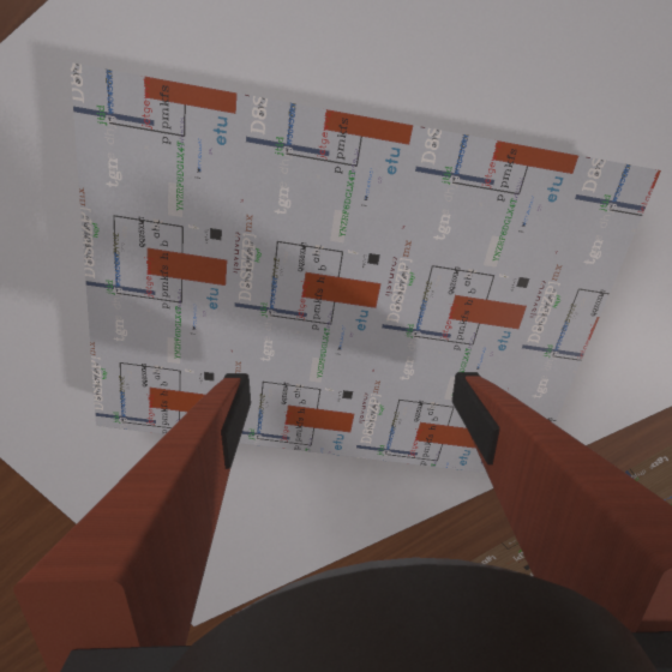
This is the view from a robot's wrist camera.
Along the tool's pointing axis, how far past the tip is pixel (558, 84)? About 4 cm.
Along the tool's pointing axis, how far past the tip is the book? About 2 cm.
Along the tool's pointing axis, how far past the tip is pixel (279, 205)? About 2 cm.
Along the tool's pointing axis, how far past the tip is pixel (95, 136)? About 2 cm.
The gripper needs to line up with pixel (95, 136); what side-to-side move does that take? Left 9 cm.
